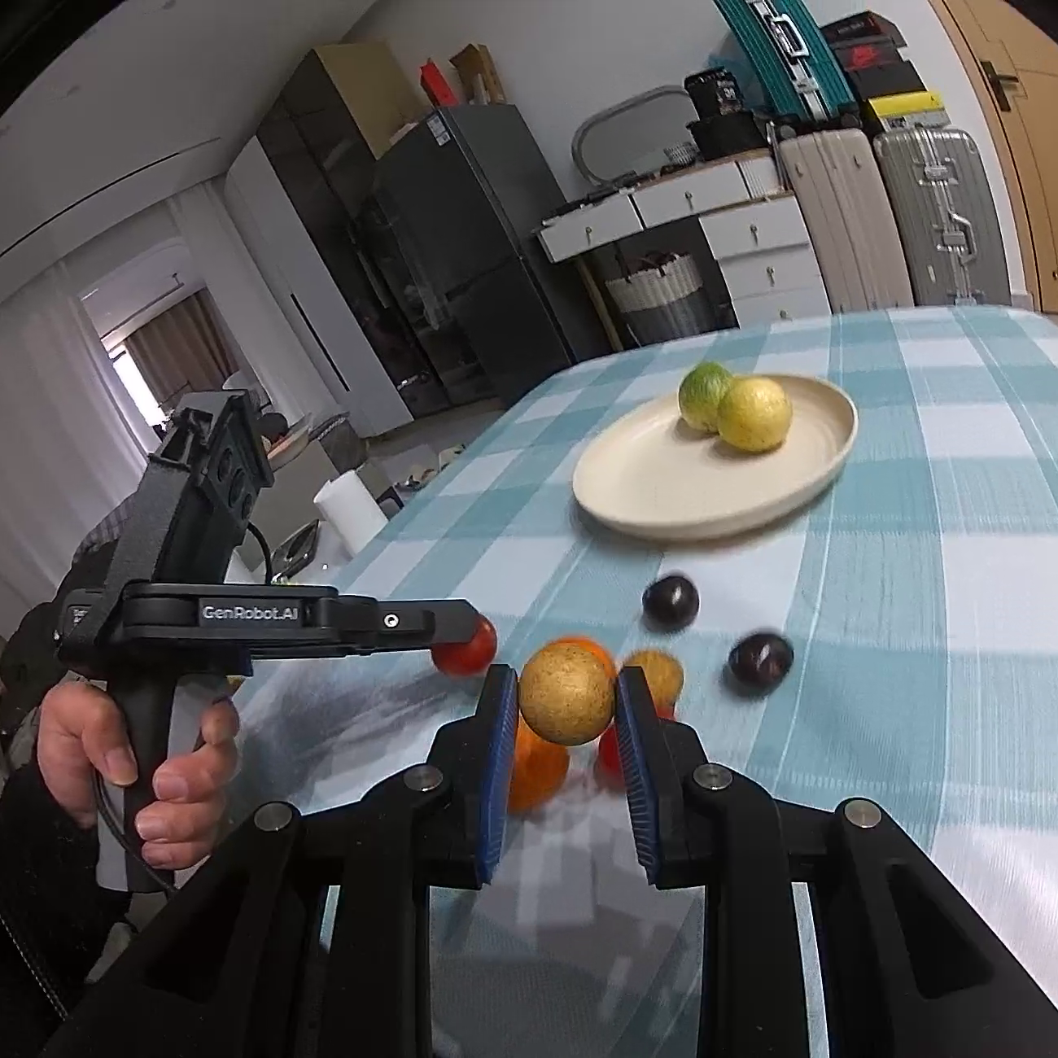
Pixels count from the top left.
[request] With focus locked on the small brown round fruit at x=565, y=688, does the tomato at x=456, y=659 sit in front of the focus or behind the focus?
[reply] behind the focus
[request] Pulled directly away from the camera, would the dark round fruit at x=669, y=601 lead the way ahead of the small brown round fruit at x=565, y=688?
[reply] yes
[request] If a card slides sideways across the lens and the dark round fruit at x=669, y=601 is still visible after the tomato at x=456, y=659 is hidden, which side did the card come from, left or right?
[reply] left
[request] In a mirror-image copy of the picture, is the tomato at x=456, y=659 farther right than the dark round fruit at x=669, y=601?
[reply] yes
